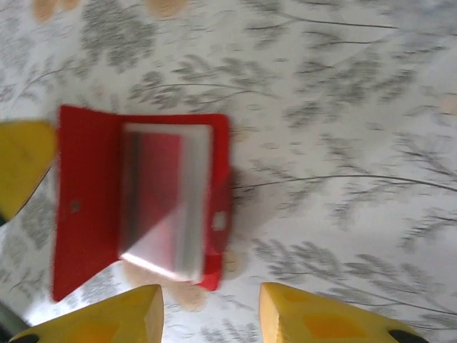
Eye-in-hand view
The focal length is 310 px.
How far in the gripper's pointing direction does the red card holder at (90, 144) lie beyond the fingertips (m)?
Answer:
It's 0.112 m.
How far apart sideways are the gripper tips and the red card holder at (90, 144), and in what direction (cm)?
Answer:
It comes to 7.2 cm left.
